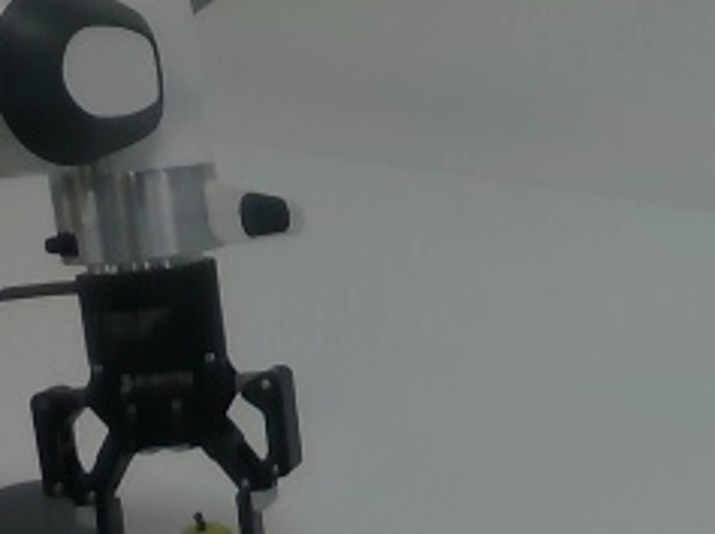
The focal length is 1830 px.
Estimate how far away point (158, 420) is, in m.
1.015
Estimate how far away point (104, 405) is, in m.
1.017
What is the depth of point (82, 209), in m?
0.971
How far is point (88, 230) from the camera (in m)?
0.972
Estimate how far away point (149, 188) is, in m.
0.971
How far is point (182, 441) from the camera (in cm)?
101.5
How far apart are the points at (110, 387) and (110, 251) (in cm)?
8.7
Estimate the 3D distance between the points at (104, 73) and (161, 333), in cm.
15.2
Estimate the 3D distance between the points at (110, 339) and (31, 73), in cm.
17.1
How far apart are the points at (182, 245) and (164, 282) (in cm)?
2.2
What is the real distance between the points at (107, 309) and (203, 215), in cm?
7.2
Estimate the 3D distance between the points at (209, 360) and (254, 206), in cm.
8.9
